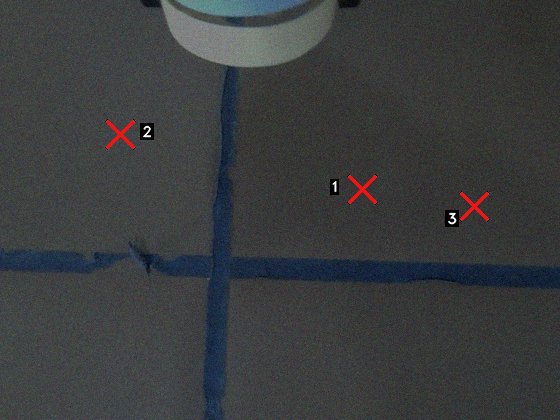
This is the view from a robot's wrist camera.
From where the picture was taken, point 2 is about 0.197 m away.
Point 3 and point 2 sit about 0.173 m from each other.
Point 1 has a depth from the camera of 0.194 m.
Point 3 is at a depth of 0.192 m.
